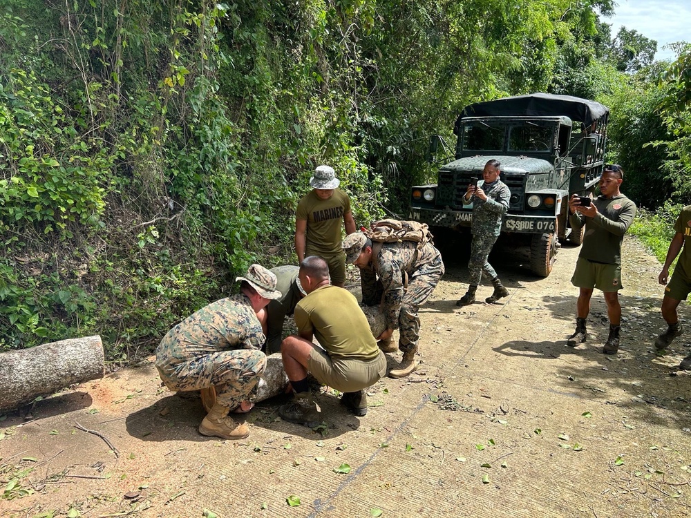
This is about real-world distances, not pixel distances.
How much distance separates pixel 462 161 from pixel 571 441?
514 cm

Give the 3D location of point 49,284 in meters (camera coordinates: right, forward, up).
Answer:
(-2.48, 4.22, -0.21)

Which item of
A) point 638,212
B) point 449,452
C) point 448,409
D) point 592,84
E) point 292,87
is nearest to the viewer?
point 449,452

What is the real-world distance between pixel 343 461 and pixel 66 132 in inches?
144

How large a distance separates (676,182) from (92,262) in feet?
45.1

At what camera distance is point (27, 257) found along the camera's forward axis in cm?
418

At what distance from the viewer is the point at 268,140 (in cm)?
634

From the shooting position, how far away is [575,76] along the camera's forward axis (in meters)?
19.8

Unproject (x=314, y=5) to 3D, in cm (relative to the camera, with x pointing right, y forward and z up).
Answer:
(-40, 640, 322)

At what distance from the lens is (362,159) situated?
8.86 metres

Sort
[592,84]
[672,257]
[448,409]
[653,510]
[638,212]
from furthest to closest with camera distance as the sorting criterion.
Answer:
[592,84], [638,212], [672,257], [448,409], [653,510]

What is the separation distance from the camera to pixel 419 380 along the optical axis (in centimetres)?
429

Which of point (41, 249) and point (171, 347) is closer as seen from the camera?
point (171, 347)

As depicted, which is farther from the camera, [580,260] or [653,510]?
[580,260]

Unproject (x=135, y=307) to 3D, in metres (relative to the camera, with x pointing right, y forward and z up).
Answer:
(-1.92, 4.60, -0.44)

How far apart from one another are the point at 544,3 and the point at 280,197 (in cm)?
879

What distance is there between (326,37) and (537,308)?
15.5 feet

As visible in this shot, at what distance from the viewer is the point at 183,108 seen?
17.5 ft

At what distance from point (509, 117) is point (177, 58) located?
537cm

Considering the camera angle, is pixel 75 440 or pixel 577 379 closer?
pixel 75 440

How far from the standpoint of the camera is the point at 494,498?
2.78 meters

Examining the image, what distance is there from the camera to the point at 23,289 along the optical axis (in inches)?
156

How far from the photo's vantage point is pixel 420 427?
3527mm
